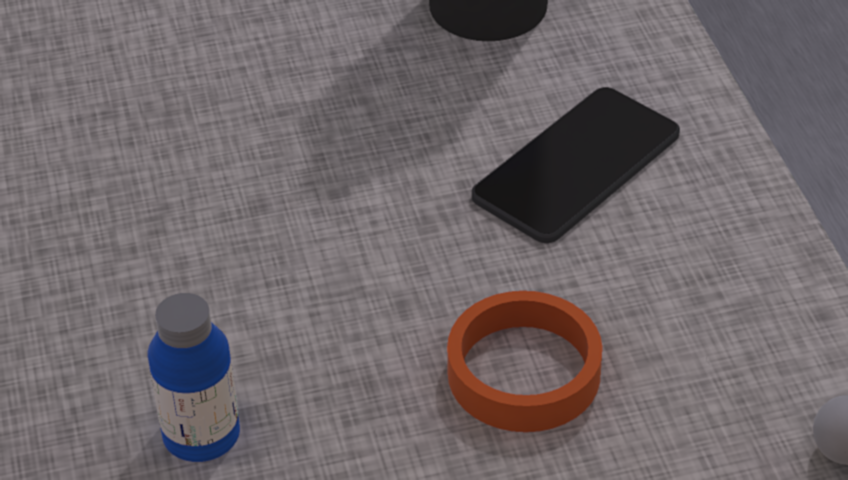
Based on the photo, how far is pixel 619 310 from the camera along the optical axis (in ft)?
3.929

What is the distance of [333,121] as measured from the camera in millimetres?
1330

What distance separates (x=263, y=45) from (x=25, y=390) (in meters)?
0.351

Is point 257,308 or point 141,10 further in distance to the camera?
point 141,10

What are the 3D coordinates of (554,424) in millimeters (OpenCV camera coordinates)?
(77, 109, 1129)

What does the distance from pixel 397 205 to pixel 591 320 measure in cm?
17.7

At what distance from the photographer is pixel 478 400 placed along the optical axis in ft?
3.687

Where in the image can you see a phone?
[575, 164]

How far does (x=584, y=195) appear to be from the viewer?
1.260m

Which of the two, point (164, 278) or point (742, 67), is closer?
point (164, 278)

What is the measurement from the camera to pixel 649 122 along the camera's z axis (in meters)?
1.310

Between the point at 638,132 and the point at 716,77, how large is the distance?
91 millimetres

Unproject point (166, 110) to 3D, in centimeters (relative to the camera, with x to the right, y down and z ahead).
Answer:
(-18.0, -9.1, 134.2)

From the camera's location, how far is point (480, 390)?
1.121 meters

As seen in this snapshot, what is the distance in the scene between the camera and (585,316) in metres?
1.162

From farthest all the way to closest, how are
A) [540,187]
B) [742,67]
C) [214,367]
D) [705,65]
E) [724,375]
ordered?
1. [742,67]
2. [705,65]
3. [540,187]
4. [724,375]
5. [214,367]

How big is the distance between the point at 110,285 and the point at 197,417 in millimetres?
166

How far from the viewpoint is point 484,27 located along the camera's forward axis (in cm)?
138.0
